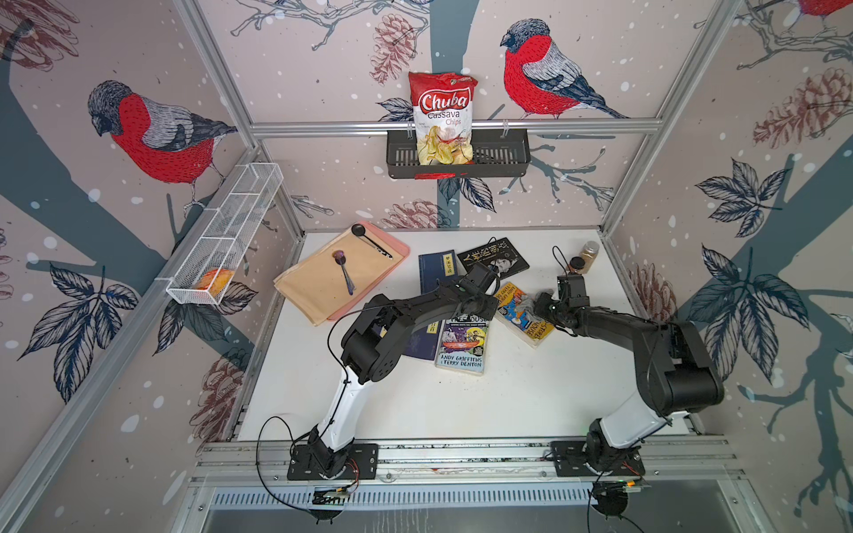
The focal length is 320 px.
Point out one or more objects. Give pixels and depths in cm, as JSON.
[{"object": "black spoon", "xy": [358, 230], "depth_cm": 122.0}, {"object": "iridescent purple spoon", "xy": [339, 255], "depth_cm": 114.6}, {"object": "tan spice jar", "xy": [588, 252], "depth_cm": 103.2}, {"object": "red cassava chips bag", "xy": [444, 117], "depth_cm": 83.0}, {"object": "tan paper sheet", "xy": [316, 286], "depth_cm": 106.8}]
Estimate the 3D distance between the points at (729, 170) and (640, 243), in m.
0.386
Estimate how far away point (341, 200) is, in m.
1.188
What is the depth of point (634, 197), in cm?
112.0
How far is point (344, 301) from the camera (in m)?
1.025
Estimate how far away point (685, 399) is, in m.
0.464
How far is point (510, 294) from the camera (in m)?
1.021
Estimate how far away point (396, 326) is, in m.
0.545
